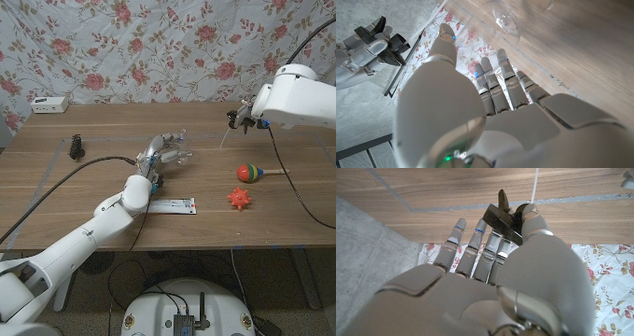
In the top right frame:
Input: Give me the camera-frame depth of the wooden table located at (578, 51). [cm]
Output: around 11.2 centimeters
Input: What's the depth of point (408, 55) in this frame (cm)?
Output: around 82.3 centimeters
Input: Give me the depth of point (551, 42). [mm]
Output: around 133 millimeters
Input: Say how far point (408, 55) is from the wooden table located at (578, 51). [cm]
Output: around 101.2 centimeters
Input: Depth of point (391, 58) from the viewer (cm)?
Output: around 21.5 centimeters
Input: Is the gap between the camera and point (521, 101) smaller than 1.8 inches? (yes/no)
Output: no
